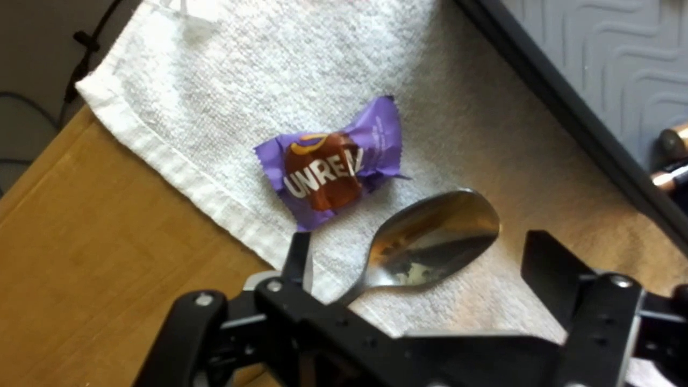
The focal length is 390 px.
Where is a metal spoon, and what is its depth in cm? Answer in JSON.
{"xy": [430, 241], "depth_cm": 17.1}
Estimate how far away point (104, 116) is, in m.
0.18
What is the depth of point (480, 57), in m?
0.17
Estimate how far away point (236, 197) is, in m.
0.19
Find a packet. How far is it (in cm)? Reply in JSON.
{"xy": [334, 166], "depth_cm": 16.3}
